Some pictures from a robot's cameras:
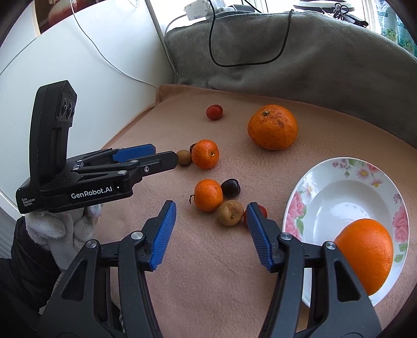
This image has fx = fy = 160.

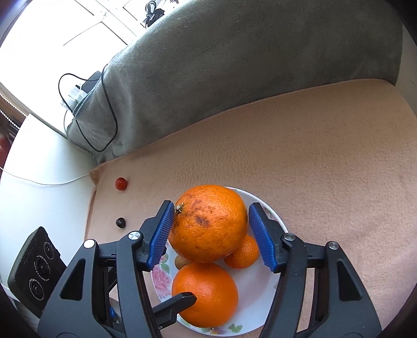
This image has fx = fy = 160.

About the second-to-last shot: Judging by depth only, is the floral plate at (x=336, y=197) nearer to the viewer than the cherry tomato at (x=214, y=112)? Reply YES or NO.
YES
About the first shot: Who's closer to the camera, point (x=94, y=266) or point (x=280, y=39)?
point (x=94, y=266)
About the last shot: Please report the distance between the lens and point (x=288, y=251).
6.4 centimetres
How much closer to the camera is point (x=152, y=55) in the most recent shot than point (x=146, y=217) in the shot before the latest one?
4.0 centimetres
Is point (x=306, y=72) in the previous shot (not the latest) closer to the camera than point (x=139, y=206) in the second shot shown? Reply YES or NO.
YES
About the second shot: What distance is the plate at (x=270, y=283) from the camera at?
11.1 centimetres
